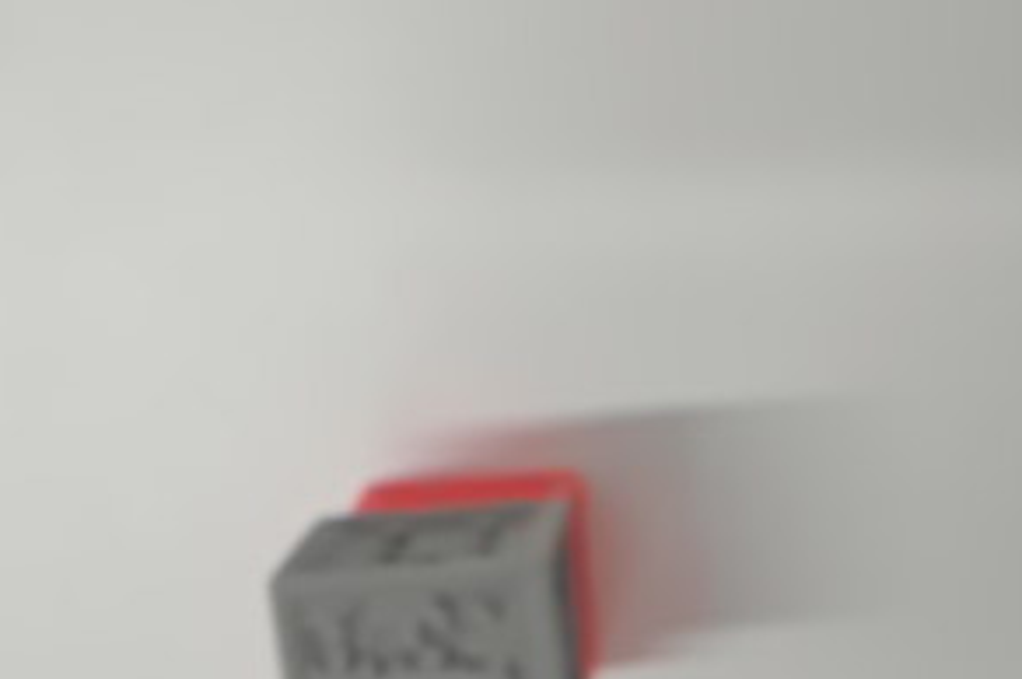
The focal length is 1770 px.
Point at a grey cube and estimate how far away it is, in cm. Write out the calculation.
Pixel: (425, 628)
Endpoints: (284, 676), (574, 653)
Size in pixels = √((574 - 284)² + (676 - 653)²) = 291 px
Real size ≈ 5.7 cm
Depth = focal length × real size / size in pixels = 1770 × 5.7 / 291 = 34.7 cm
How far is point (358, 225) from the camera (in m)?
0.432
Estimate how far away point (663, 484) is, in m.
0.445
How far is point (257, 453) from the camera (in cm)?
44.7
